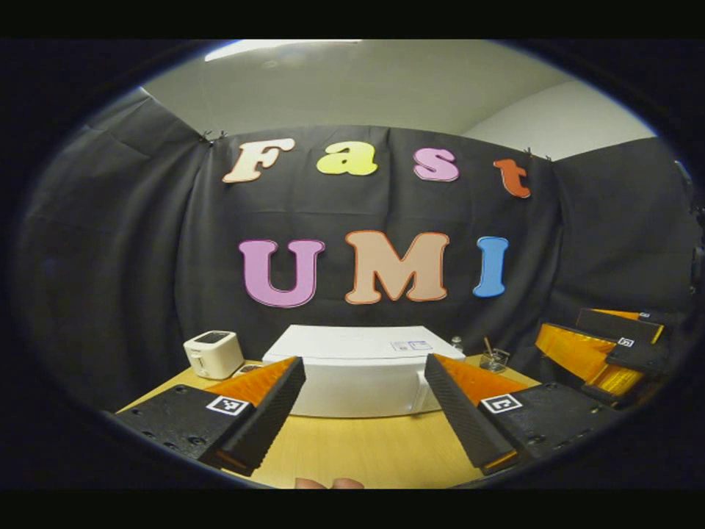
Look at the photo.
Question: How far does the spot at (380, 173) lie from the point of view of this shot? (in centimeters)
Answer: ~71.8 centimeters

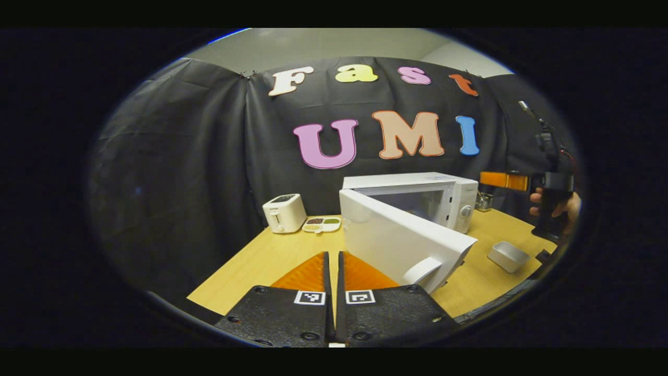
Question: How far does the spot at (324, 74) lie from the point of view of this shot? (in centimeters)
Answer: ~69.2 centimeters

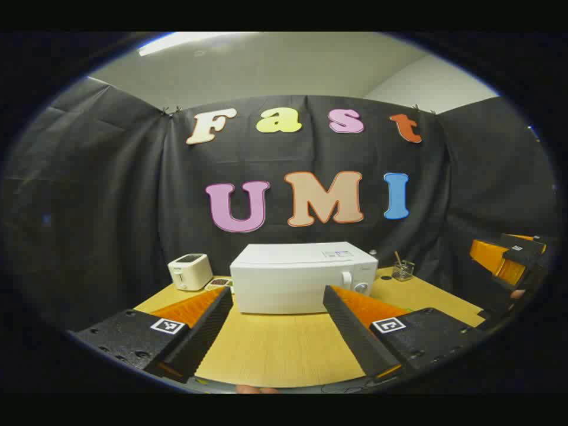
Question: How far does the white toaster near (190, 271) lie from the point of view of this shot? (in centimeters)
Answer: ~62.8 centimeters

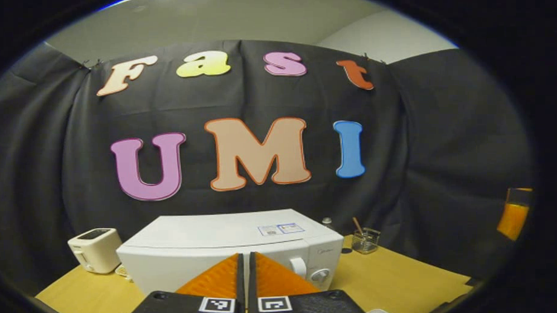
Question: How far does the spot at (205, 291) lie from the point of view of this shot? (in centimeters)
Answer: ~6.4 centimeters

